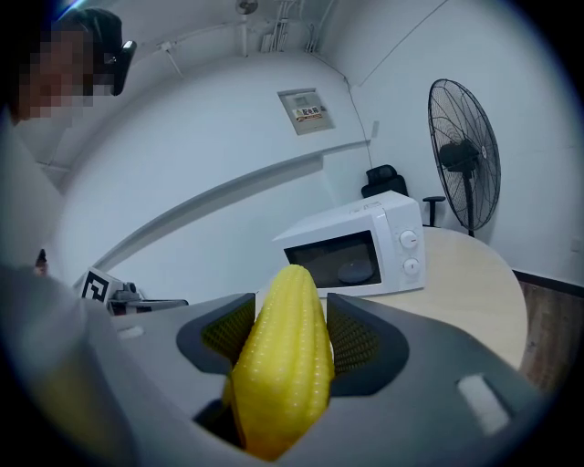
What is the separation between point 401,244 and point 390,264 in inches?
2.33

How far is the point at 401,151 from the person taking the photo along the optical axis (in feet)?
3.434

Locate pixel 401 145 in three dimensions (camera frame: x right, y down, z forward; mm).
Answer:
(1061, -820, 1023)

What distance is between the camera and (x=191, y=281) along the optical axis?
1.204 metres

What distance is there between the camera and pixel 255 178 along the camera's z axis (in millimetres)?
1241

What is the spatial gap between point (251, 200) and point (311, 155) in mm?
722

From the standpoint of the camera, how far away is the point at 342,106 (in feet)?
3.903

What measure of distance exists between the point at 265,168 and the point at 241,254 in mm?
834

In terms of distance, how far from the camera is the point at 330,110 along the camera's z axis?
3.857ft

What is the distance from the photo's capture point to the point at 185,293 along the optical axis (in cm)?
119.8

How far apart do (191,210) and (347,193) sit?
5.122 ft

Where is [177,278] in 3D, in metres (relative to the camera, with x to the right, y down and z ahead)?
(-1.233, 0.532, 1.171)

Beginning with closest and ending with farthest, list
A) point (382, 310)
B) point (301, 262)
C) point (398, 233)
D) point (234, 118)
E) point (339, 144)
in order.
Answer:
point (382, 310), point (398, 233), point (301, 262), point (234, 118), point (339, 144)

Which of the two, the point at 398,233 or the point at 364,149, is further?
the point at 364,149

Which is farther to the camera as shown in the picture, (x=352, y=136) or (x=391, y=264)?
(x=352, y=136)

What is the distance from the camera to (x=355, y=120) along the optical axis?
4.037 ft

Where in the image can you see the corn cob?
(282, 366)

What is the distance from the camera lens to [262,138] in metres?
1.073
